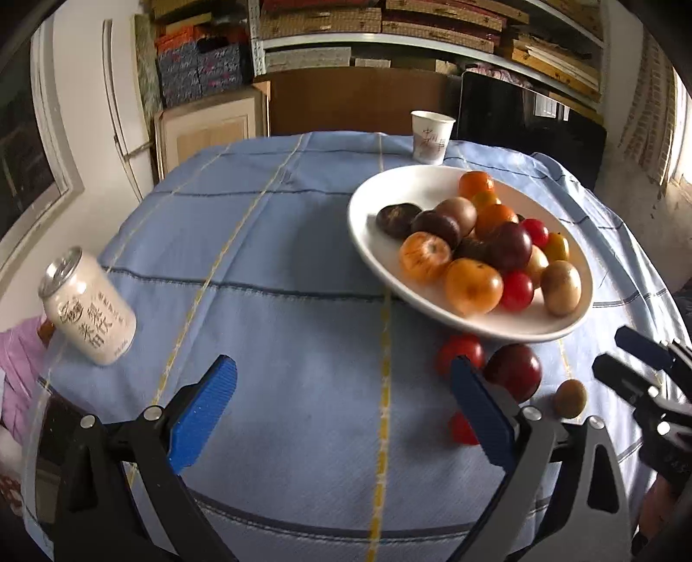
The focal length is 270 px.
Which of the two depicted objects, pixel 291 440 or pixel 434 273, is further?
pixel 434 273

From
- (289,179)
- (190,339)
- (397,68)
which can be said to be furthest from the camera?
(397,68)

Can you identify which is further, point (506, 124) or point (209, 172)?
point (506, 124)

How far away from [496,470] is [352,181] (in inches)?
13.89

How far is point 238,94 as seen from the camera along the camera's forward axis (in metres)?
0.93

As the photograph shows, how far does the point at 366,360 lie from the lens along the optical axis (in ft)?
0.56

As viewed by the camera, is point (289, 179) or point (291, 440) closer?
point (291, 440)

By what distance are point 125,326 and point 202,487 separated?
0.14m

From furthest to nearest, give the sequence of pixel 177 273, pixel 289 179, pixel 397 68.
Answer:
pixel 397 68 → pixel 289 179 → pixel 177 273

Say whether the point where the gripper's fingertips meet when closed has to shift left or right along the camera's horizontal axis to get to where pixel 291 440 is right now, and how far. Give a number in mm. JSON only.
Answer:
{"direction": "left", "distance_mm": 30}

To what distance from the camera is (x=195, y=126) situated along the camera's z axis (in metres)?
0.98

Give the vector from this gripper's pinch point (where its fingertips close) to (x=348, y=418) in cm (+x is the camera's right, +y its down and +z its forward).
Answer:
(0.4, 4.5, 1.4)

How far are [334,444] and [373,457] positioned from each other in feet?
0.08

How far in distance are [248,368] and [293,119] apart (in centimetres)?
121.9

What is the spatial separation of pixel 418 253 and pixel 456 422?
118 mm

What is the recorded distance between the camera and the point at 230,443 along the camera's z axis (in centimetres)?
13.2

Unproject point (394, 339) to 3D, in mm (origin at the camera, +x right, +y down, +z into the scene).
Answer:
(36, 38, 181)

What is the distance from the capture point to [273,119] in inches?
40.99

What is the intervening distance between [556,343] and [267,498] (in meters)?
0.24

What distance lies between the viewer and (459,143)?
0.47m

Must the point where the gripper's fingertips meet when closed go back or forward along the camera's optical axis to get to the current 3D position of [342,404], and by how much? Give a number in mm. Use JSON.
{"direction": "forward", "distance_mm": 21}

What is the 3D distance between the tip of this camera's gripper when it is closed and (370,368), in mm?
46

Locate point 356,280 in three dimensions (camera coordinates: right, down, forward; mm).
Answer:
(12, -4, 219)

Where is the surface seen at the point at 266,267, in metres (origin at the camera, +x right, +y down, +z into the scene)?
(-0.068, -0.015, 0.231)

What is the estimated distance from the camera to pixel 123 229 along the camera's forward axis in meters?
0.28

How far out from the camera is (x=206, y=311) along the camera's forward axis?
7.83 inches

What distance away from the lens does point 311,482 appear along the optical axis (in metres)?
0.12
